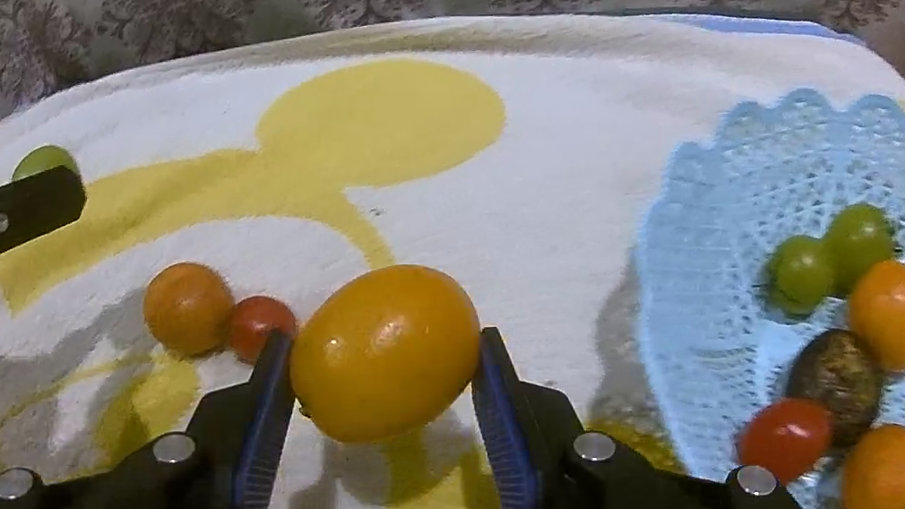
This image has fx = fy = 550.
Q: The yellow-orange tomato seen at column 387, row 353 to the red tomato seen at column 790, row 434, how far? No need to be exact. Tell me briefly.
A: It's about 5 inches.
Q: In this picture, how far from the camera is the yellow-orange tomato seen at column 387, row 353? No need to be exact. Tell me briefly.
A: Roughly 4 inches.
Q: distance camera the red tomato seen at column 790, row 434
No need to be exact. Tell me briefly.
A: Depth: 4 inches.
